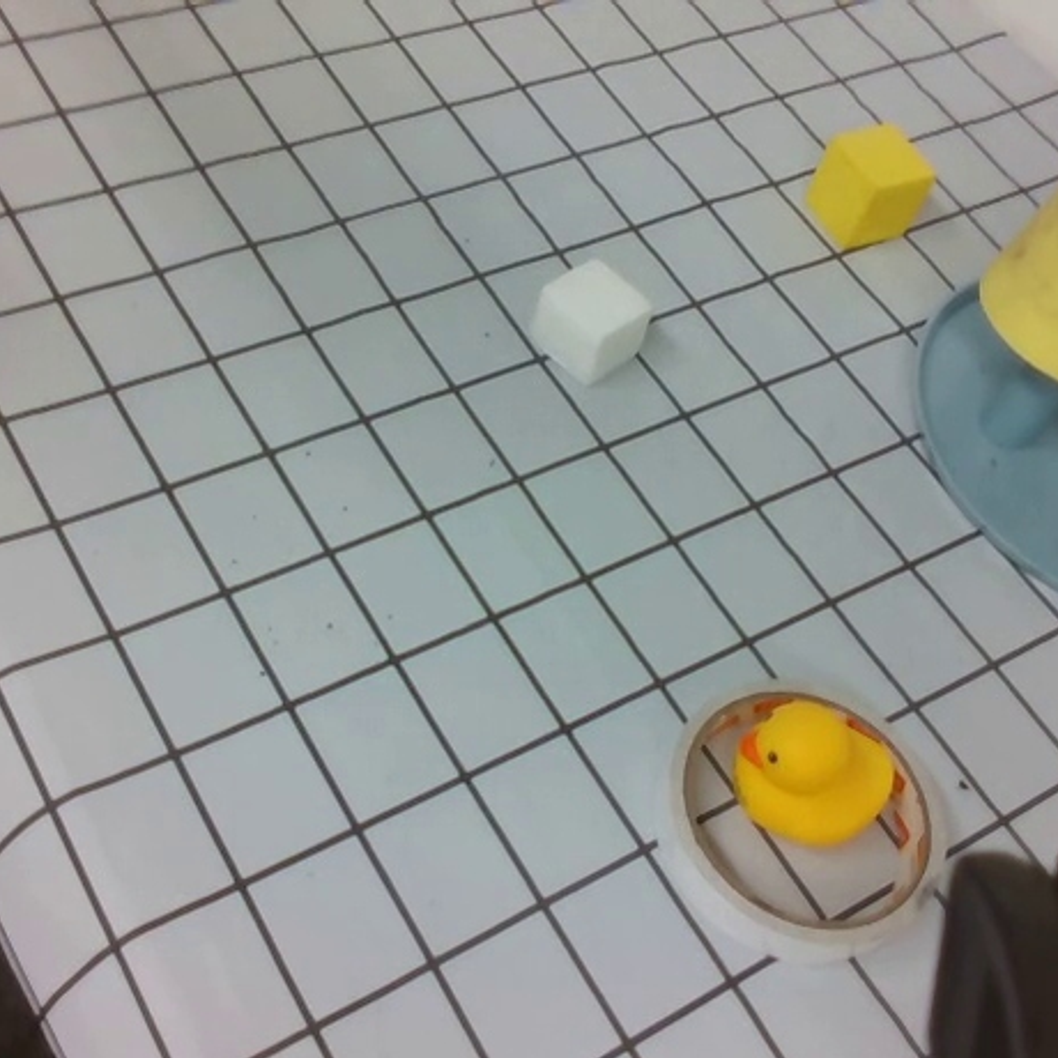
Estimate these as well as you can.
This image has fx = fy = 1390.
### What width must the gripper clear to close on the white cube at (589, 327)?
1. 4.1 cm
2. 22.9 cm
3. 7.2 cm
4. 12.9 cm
1. 4.1 cm

